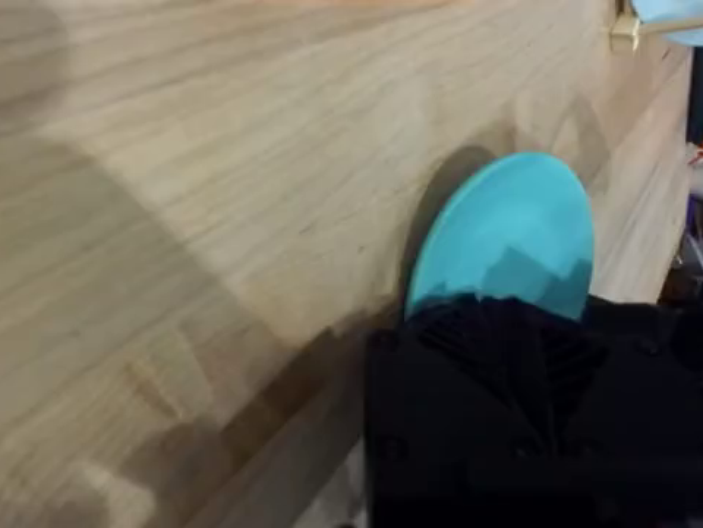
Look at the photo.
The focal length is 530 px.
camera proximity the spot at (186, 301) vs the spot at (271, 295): spot at (186, 301)
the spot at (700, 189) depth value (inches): 80.4
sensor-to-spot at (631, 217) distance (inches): 20.6
